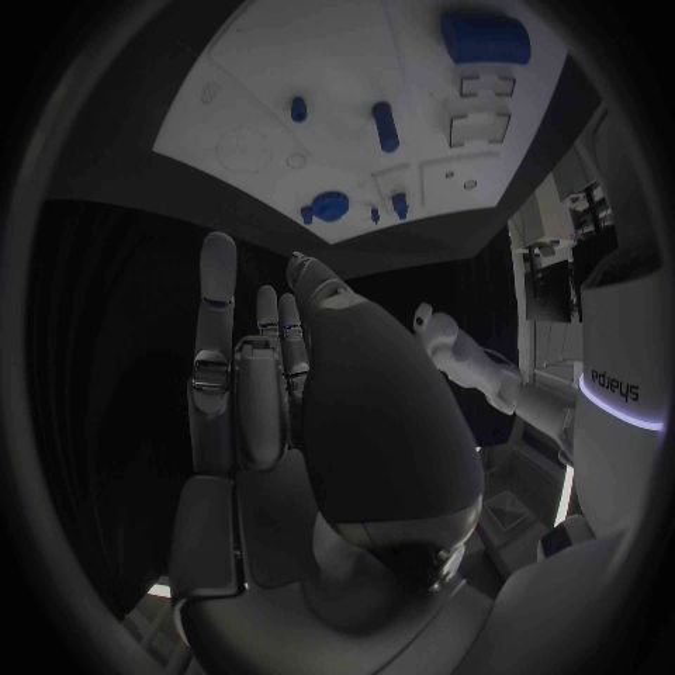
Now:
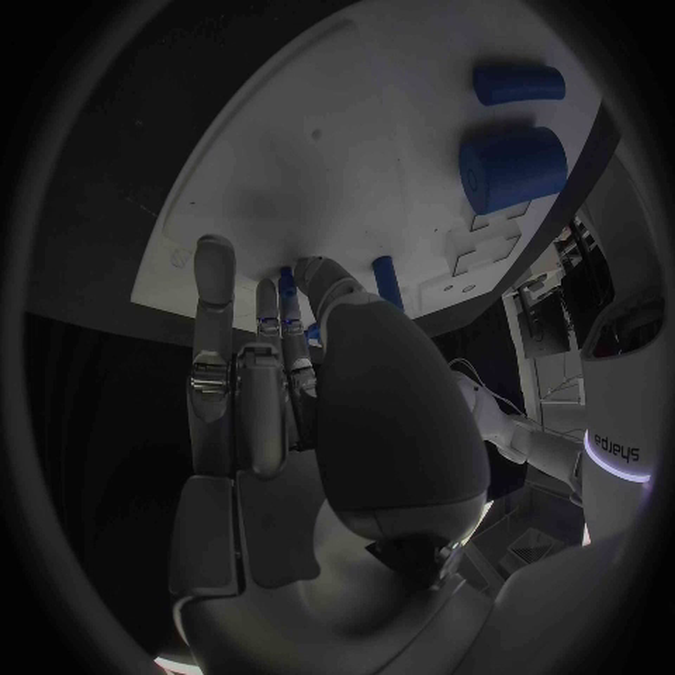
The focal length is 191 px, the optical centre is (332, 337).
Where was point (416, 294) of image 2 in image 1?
[418, 176]
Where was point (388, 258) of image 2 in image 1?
[387, 105]
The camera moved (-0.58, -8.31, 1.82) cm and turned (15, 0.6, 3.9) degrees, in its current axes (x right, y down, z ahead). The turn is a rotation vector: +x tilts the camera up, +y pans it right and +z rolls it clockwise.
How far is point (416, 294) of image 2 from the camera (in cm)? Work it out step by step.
In image 1: (418, 176)
Lens distortion: too large to triangulate
Depth ≈ 24.7 cm
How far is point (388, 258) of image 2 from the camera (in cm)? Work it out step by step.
In image 1: (387, 105)
Lens distortion: too large to triangulate
Depth ≈ 13.7 cm
